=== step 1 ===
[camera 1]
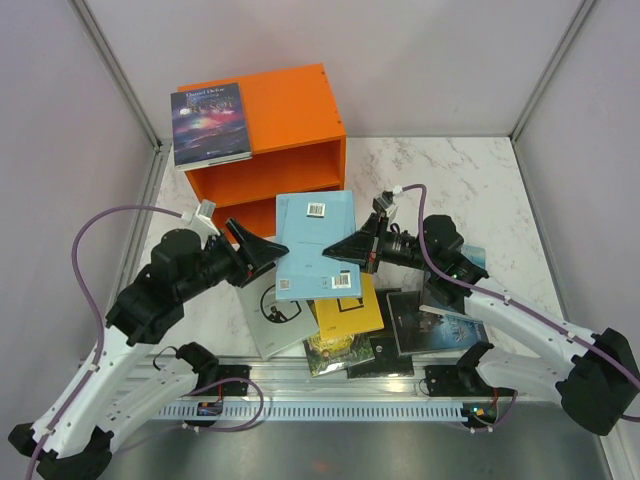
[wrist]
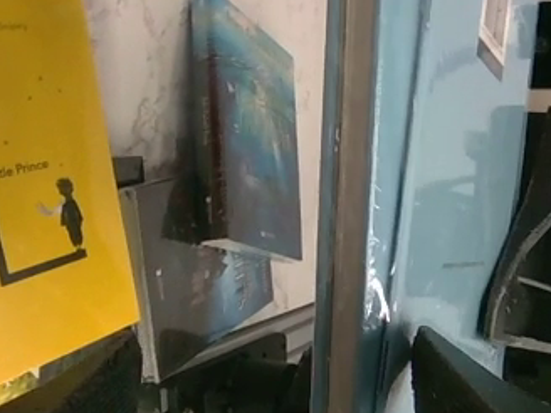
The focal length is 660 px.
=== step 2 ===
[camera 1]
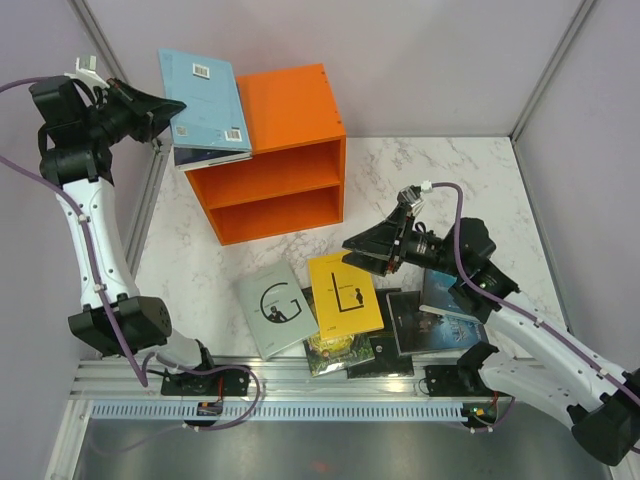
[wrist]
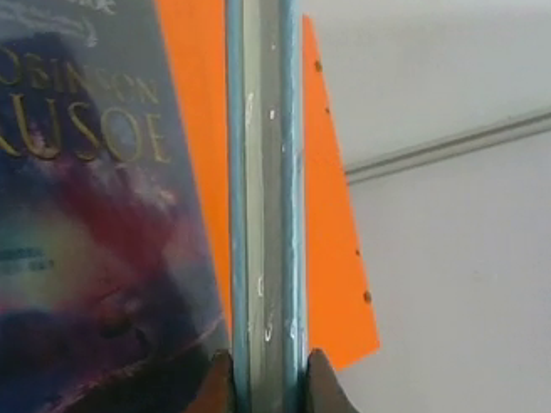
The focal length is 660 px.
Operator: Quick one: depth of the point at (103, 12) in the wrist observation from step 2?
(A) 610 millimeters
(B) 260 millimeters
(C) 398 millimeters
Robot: (B) 260 millimeters
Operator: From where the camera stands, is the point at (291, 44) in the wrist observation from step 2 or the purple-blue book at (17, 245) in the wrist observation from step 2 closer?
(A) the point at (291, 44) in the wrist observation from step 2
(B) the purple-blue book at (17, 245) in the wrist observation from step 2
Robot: (A) the point at (291, 44) in the wrist observation from step 2
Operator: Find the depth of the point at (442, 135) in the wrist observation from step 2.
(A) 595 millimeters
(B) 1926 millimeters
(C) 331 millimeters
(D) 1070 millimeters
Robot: (D) 1070 millimeters
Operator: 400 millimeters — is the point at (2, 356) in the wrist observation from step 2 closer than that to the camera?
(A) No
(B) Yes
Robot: (B) Yes
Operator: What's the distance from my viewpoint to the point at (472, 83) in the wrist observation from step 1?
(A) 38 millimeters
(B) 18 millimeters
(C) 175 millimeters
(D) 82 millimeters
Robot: (C) 175 millimeters
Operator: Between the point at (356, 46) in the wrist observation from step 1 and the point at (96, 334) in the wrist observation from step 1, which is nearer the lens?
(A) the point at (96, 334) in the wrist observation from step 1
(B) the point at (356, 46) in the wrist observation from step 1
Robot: (B) the point at (356, 46) in the wrist observation from step 1
